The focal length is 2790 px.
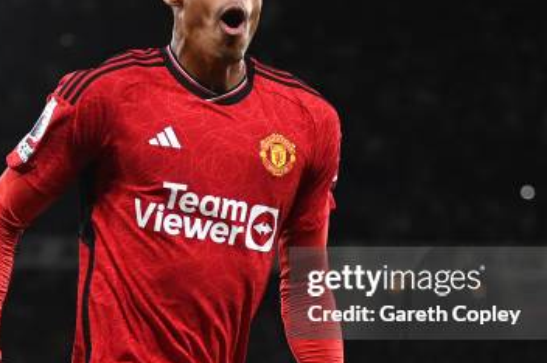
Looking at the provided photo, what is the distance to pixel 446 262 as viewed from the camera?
11.3 metres

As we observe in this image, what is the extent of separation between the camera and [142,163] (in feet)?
22.7

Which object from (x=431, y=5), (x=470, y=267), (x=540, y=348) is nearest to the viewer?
(x=470, y=267)

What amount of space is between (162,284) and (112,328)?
161mm

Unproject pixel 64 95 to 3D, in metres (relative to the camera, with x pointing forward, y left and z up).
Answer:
(6.86, 0.51, 0.21)

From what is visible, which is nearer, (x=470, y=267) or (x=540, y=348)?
(x=470, y=267)

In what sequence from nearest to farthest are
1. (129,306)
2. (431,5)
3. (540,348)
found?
(129,306), (540,348), (431,5)

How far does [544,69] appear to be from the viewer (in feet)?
137

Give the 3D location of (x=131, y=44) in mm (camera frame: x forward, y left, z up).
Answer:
(41995, 2143, 2073)

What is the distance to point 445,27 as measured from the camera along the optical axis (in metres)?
43.2

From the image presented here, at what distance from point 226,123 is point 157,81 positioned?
206 millimetres

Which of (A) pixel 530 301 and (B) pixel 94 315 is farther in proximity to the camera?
(A) pixel 530 301

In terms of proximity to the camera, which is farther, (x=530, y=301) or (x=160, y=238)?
(x=530, y=301)

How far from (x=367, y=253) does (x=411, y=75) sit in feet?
102

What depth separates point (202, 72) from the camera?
721cm

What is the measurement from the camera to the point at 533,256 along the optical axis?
1275 cm

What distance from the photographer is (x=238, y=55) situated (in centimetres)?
705

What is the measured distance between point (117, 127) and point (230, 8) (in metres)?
0.42

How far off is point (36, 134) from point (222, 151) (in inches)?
18.9

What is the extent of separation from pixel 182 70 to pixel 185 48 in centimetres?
6

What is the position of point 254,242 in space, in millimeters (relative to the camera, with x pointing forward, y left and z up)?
(7016, 49, -154)

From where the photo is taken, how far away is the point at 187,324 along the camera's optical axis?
22.3 ft

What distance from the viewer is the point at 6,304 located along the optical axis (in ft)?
132
